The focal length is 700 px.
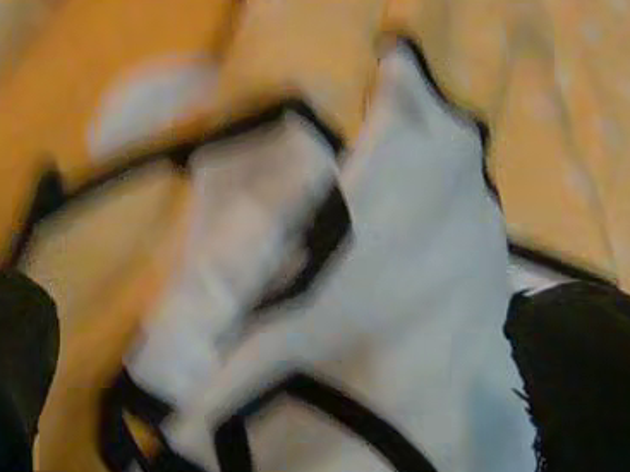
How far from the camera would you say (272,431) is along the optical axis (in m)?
0.119

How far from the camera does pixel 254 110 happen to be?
5.42 inches

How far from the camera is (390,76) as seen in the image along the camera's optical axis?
0.479 ft

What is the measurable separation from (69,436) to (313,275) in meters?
0.052

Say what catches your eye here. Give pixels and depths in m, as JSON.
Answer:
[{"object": "printed cloth", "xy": [333, 266], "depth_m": 0.127}]

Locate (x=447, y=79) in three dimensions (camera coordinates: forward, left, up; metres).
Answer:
(0.164, -0.029, 0.035)

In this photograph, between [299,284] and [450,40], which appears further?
[450,40]

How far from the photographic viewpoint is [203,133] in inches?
5.38

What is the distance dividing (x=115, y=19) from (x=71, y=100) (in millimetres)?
22

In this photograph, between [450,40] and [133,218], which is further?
[450,40]

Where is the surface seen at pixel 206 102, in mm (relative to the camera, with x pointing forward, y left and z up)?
(140, 22, 27)

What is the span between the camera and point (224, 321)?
0.402ft

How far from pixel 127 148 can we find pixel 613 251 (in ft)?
0.509

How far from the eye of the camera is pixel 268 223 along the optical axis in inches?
5.05

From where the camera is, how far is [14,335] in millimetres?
81

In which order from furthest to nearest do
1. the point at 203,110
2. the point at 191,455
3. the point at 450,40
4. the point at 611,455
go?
the point at 450,40, the point at 203,110, the point at 191,455, the point at 611,455

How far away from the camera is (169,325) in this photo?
0.123m
